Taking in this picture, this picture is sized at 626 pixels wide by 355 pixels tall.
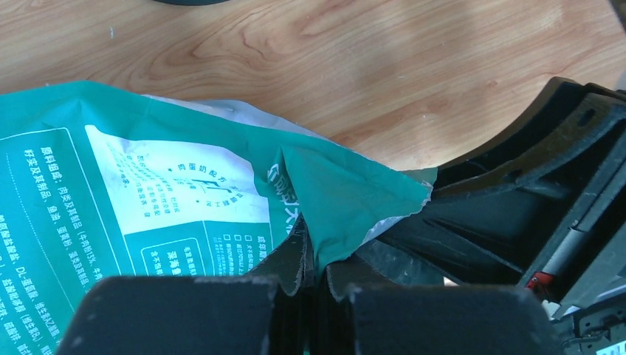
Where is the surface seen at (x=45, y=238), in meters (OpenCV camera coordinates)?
(-0.177, 0.037, 0.204)

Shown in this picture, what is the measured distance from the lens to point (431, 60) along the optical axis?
0.262m

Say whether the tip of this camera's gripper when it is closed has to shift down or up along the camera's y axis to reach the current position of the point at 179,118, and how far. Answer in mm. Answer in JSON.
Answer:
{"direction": "up", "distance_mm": 52}

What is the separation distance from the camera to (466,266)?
6.57 inches

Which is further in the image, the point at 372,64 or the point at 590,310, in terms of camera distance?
the point at 590,310

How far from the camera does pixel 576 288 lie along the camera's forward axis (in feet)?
0.433

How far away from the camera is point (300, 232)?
113 millimetres

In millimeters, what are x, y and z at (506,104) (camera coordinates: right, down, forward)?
(167, -67, 282)

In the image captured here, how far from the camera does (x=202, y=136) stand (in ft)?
0.573

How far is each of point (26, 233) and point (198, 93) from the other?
0.146 m

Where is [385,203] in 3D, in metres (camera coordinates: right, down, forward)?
(0.026, 0.009, 0.123)

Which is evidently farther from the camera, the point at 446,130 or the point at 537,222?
the point at 446,130

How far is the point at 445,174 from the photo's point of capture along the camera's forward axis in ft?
0.591

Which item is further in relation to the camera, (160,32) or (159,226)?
(160,32)

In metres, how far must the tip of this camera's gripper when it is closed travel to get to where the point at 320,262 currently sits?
0.062

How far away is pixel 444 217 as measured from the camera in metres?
0.159

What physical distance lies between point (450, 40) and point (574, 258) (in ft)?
0.631

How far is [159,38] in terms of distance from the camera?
0.235 meters

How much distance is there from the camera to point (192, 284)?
0.112ft

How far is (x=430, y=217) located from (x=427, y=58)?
157 mm

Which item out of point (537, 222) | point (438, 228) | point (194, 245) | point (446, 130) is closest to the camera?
point (537, 222)

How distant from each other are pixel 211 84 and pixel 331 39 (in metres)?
0.101

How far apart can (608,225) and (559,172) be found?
2.7 centimetres

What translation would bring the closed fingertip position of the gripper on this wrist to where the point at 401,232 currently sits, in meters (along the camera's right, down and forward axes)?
(0.046, 0.011, 0.023)

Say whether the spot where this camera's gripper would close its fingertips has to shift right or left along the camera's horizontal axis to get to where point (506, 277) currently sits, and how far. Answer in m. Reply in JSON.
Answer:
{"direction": "right", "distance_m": 0.091}

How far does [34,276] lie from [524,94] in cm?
39.8

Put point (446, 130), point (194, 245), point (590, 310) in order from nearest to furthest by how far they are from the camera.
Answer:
point (194, 245)
point (446, 130)
point (590, 310)
